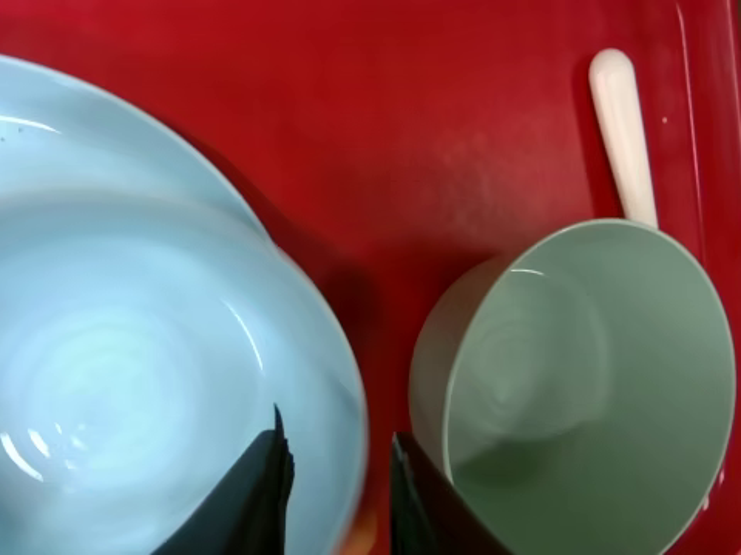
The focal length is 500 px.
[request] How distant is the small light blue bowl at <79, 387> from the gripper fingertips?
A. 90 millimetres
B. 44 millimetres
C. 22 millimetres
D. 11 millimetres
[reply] A
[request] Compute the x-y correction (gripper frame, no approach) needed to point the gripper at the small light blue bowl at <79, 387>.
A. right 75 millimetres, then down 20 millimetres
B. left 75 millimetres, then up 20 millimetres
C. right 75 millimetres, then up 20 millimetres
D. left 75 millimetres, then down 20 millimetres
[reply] D
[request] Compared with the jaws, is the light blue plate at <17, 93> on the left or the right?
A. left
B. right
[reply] A
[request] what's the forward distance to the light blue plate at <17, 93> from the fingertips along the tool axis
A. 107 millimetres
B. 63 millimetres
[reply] B
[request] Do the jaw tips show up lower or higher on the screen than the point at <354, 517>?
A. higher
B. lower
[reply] A
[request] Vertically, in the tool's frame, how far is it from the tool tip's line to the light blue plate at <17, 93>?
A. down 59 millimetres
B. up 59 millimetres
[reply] B
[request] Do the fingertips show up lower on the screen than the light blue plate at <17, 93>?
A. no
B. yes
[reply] B
